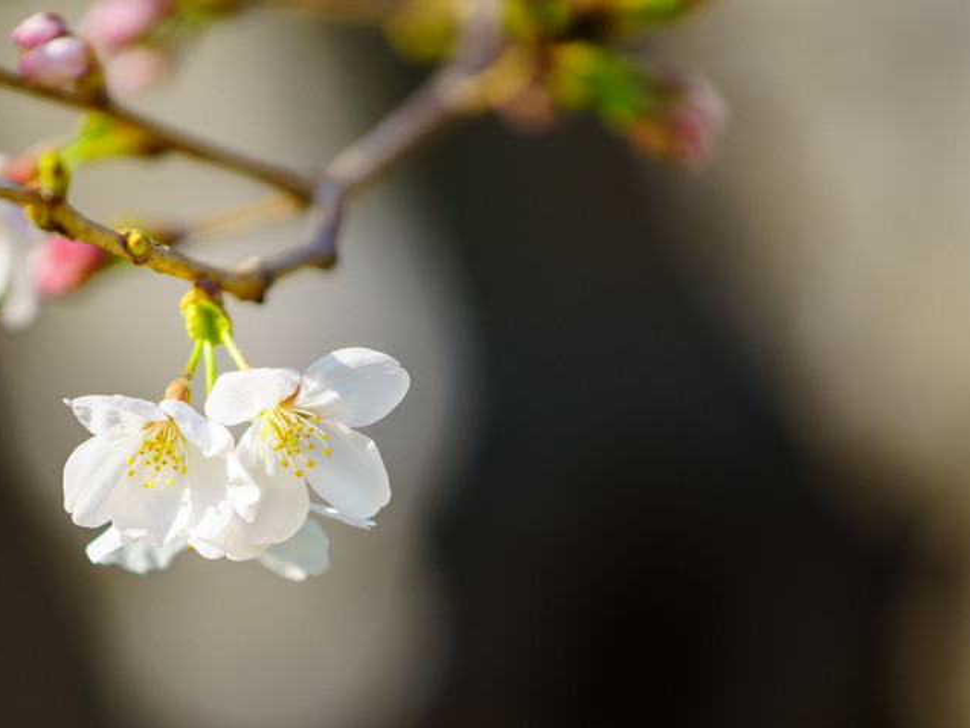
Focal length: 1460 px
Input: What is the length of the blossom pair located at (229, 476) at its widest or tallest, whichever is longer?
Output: 2.1 in
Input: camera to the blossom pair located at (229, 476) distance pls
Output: 8.0 in
